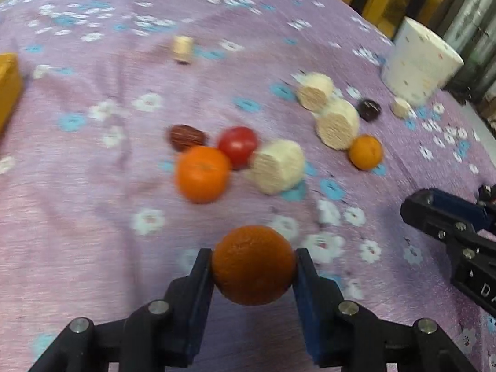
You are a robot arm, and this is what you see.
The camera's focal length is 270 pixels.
<question>If a grasp were aimed at the exact centre of this view, on which side of the purple flowered cloth at <83, 225> would the gripper close, left or right?</question>
<answer>right</answer>
<question>For someone facing the lens head-on, which arm, left or right, could reach the purple flowered cloth at <83, 225> without crossing their body?</question>
<answer>right</answer>
